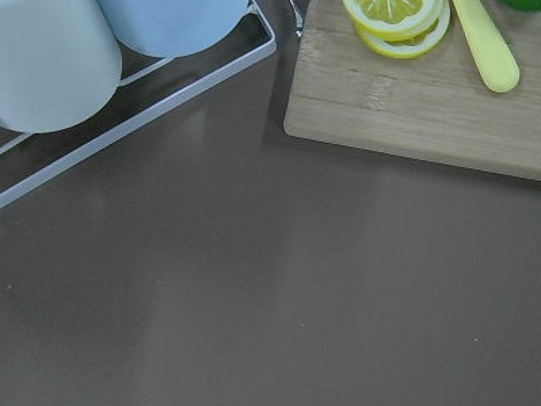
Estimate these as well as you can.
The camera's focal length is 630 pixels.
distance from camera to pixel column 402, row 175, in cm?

I'd say 38.4 cm.

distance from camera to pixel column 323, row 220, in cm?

I'd say 38.3 cm.

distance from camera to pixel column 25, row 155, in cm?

I'd say 40.7 cm.

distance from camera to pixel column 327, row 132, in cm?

I'd say 37.9 cm.

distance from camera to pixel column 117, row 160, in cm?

I'd say 40.4 cm.

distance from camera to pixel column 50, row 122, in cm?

I'd say 31.4 cm.

